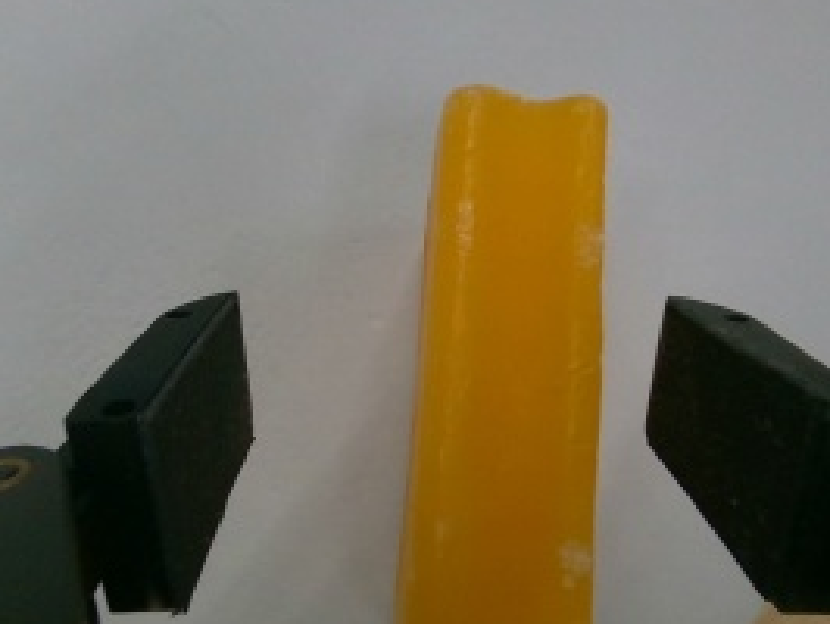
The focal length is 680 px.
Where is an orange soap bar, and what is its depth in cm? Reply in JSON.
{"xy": [494, 581], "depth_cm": 10.3}
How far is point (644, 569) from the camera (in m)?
0.17
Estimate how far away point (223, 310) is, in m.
0.10
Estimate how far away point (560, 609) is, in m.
0.10
